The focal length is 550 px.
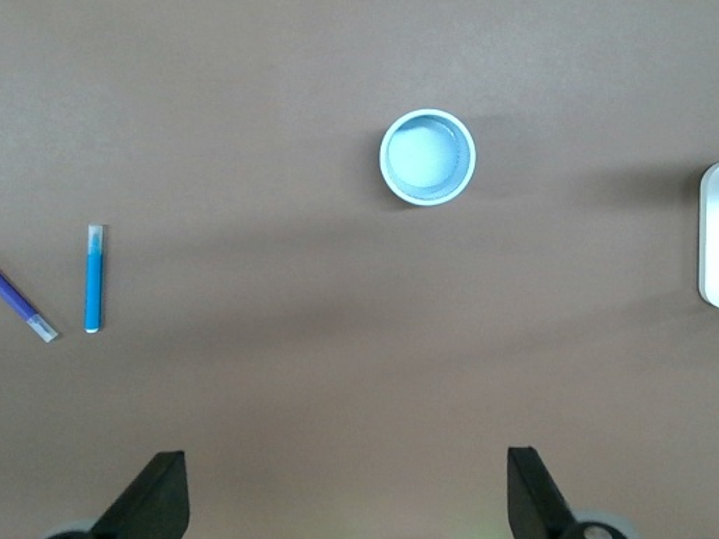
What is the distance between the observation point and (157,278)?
0.66m

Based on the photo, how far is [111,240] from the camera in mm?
649

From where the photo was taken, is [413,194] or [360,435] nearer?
[413,194]

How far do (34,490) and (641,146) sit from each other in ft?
2.86

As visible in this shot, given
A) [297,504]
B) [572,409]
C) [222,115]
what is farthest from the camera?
[297,504]

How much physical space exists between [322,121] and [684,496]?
650mm

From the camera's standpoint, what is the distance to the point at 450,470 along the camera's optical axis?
692 mm

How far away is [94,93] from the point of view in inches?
24.02

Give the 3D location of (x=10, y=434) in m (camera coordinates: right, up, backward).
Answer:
(-0.450, -0.213, -0.719)

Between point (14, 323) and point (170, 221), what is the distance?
0.24 meters

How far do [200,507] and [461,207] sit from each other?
51.8 cm

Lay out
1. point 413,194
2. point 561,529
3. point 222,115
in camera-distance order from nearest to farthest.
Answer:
point 561,529 → point 413,194 → point 222,115

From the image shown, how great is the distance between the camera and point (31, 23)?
596 millimetres

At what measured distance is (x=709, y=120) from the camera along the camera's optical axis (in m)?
0.57

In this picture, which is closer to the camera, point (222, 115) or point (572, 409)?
point (222, 115)

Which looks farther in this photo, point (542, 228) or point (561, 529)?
point (542, 228)

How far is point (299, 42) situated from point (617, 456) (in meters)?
0.62

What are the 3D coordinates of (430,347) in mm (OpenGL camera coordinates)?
(86, -94, -655)

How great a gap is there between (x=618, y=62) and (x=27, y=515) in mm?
929

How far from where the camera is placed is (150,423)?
703 millimetres

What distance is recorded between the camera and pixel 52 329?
26.75 inches

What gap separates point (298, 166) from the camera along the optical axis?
61.5cm

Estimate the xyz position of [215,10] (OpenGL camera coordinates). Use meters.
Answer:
(-0.154, 0.278, -0.581)
